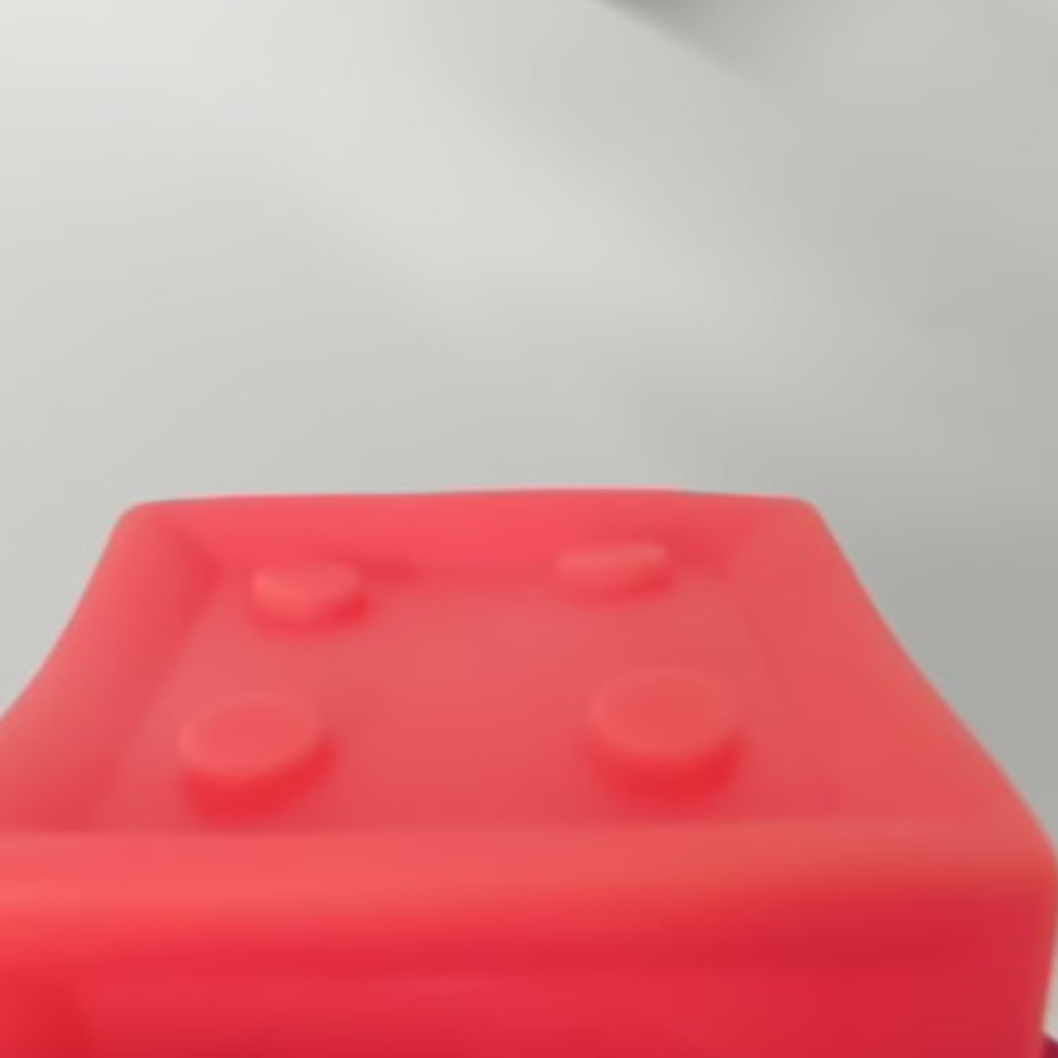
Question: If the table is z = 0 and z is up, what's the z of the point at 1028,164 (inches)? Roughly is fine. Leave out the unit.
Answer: 0

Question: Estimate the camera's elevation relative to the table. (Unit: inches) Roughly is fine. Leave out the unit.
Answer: 10

